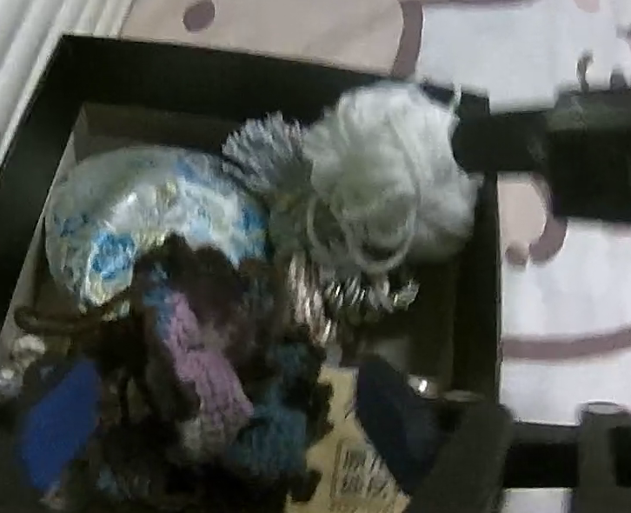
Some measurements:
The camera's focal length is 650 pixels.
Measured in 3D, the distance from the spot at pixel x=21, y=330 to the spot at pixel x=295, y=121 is 14cm.
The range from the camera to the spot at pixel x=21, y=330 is 23cm.
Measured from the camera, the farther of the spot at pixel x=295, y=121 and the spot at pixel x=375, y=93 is the spot at pixel x=295, y=121.
